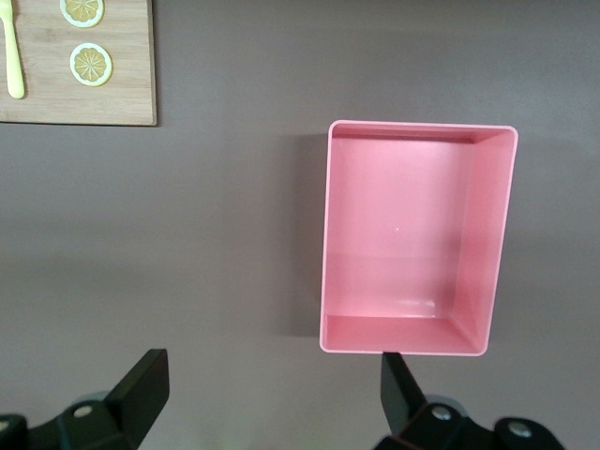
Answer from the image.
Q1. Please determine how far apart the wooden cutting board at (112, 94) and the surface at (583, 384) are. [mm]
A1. Estimated: 917 mm.

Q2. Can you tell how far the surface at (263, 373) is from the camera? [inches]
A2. 25 in.

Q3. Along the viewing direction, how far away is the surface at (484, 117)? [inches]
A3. Looks like 22 in.

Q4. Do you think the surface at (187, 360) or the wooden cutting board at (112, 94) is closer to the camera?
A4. The wooden cutting board at (112, 94) is nearer the lens.

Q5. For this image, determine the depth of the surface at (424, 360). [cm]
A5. Approximately 63 cm.

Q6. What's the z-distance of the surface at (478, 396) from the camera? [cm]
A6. The camera is 64 cm from the surface at (478, 396).

